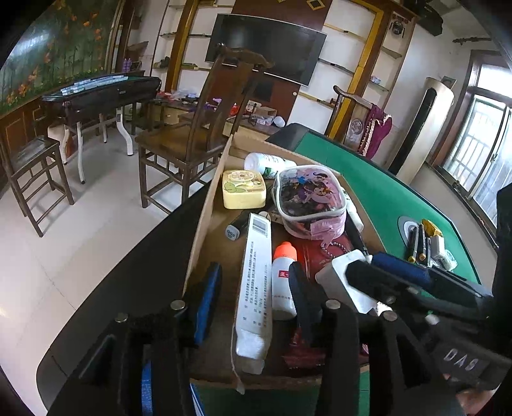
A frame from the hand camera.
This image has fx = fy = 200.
**Is the yellow tin more than 1.8 cm wide, edge to edge?**
yes

**farther from camera: the yellow tin or the long white tube?**
the yellow tin

**dist the orange cap @ column 286, row 251 to the wooden chair @ column 192, row 141, in centimeters? A rough figure will do.**
74 cm

**If I'm looking through this camera, how far away is the pink zip pouch, in centimeters? A rough figure will do.**
19 cm

**From the long white tube @ column 254, row 288, how far is the white bottle @ column 266, row 163, in centimeters? A rough figure will do.**
18 cm

